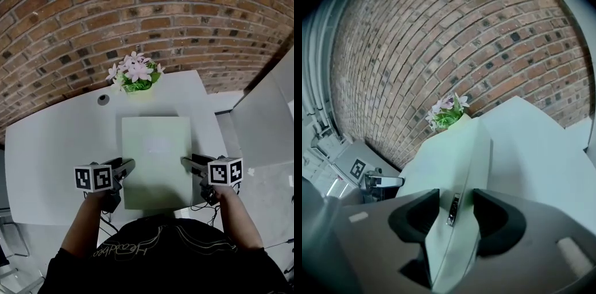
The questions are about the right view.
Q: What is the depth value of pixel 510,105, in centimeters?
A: 29.0 cm
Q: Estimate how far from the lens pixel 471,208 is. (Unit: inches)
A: 4.0 in
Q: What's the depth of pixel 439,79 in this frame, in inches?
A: 14.7 in
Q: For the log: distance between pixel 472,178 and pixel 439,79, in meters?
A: 0.473 m
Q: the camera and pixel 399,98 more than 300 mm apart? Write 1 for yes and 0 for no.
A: 1
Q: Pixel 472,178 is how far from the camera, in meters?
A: 0.112 m
